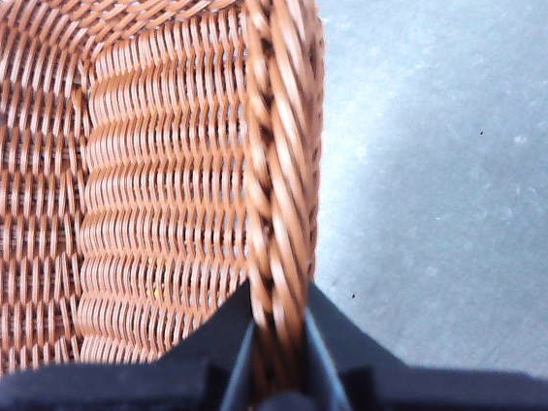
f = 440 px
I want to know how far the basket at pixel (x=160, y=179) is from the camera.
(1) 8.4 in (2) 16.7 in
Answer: 1
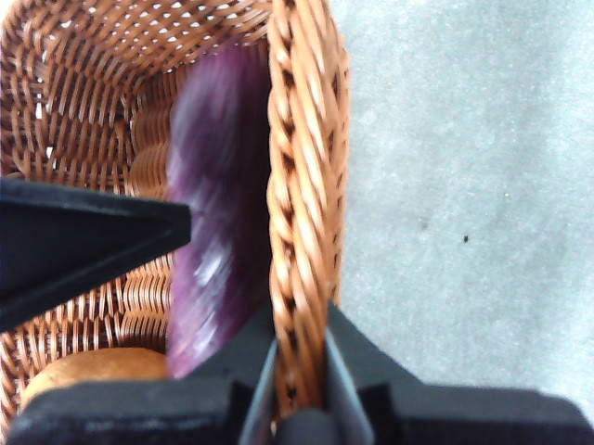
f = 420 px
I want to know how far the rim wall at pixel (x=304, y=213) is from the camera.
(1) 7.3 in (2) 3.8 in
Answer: 2
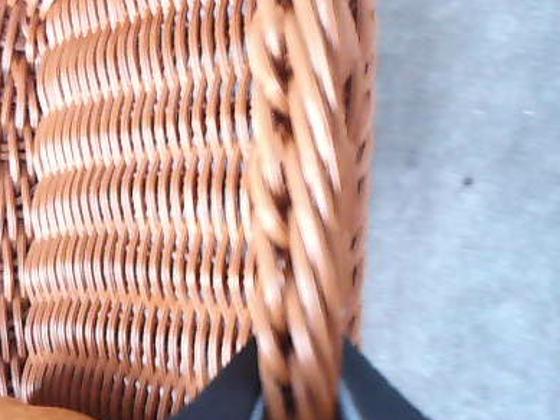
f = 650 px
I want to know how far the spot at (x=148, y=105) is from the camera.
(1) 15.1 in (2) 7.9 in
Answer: 2
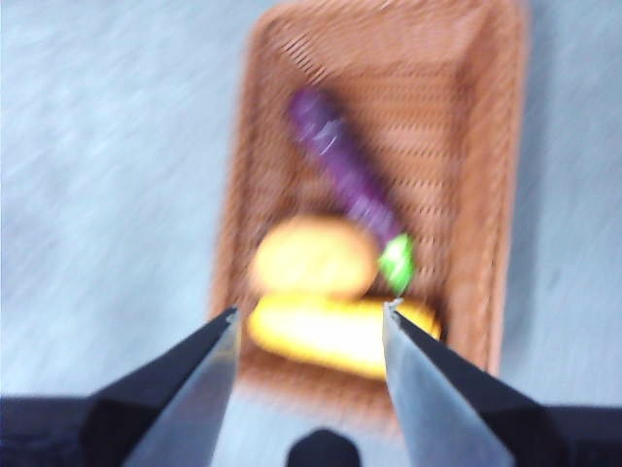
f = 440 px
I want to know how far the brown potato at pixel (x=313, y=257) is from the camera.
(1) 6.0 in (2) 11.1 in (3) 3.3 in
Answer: 2
